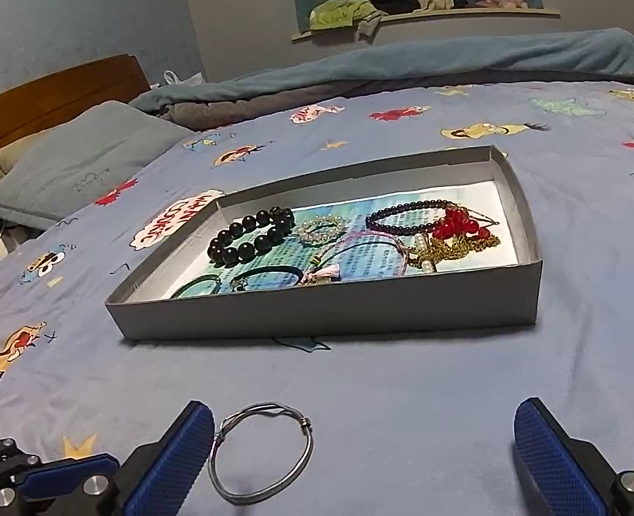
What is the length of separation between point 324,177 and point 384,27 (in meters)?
2.11

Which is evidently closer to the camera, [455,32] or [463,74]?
[463,74]

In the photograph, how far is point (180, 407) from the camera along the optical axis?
0.18 meters

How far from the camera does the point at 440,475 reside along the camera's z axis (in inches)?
4.30

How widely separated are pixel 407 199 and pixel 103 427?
29.6cm

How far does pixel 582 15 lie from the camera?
147.0 centimetres

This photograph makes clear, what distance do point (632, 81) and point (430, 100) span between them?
0.69 meters

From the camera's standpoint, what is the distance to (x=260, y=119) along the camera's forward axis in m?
1.11

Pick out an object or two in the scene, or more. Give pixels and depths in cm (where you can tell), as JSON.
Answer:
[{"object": "bed cover", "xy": [427, 452], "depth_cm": 12.0}, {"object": "thin silver bangle", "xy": [263, 461]}]

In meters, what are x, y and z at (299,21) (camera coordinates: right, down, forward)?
(-0.152, -1.492, 2.031)

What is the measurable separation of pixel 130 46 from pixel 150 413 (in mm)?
2169

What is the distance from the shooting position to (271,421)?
0.510 feet

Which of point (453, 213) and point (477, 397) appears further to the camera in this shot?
point (453, 213)

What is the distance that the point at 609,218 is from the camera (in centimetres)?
21.2

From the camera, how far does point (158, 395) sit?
0.651 feet

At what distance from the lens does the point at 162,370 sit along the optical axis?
0.22 metres

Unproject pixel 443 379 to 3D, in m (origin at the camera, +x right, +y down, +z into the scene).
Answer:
(0.053, 0.051, 0.148)

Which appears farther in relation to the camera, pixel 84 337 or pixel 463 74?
pixel 463 74
